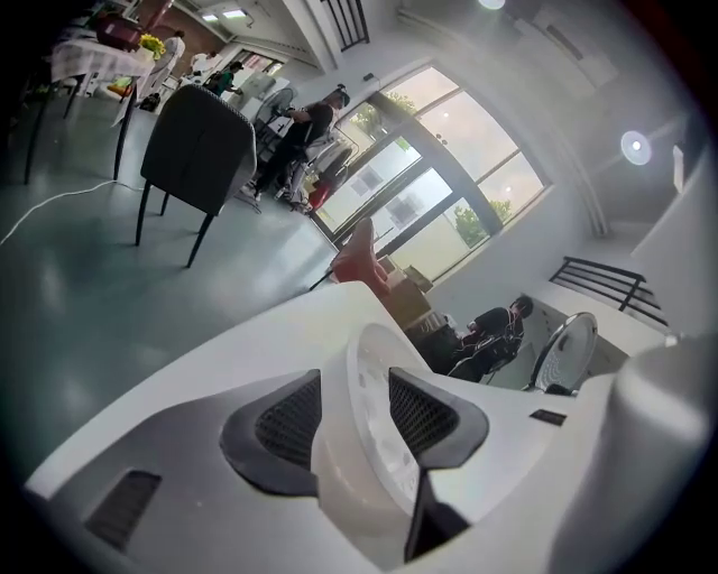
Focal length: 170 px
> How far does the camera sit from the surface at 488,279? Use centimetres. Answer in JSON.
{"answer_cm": 246.6}
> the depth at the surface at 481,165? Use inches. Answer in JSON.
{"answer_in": 87.2}
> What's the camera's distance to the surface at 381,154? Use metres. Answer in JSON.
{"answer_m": 2.555}
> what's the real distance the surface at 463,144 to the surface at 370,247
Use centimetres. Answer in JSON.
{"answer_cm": 300.6}
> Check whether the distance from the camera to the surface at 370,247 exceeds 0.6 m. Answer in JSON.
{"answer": true}
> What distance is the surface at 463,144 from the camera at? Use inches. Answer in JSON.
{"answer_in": 86.1}
